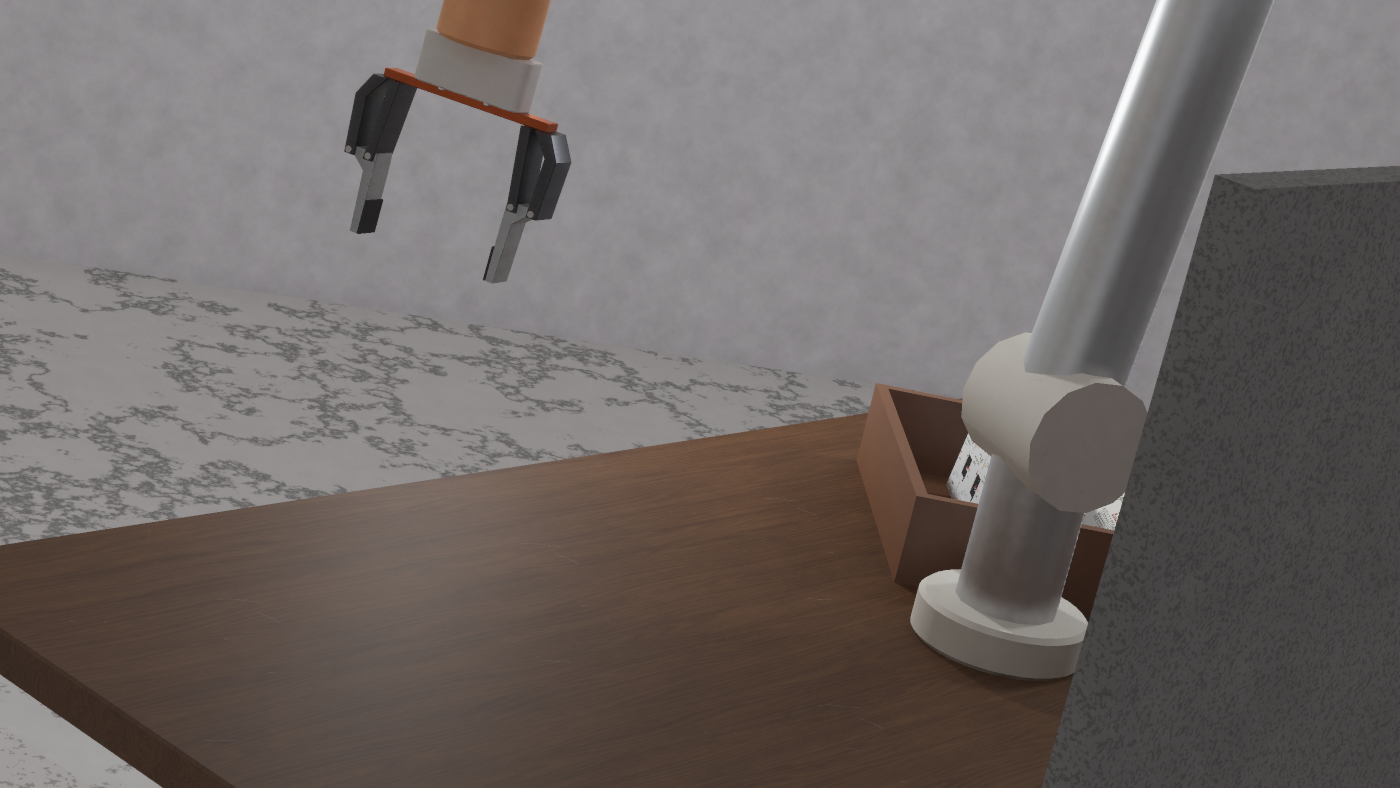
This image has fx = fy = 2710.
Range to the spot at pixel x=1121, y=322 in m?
about 1.97 meters
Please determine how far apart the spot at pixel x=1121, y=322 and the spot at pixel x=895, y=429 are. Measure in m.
about 0.37 meters
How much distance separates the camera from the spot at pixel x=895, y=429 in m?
about 2.31 meters
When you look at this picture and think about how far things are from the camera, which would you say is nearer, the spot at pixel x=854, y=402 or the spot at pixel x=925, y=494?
the spot at pixel x=925, y=494
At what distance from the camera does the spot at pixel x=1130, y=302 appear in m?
about 1.97 meters
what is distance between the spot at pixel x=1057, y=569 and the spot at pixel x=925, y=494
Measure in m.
about 0.16 meters
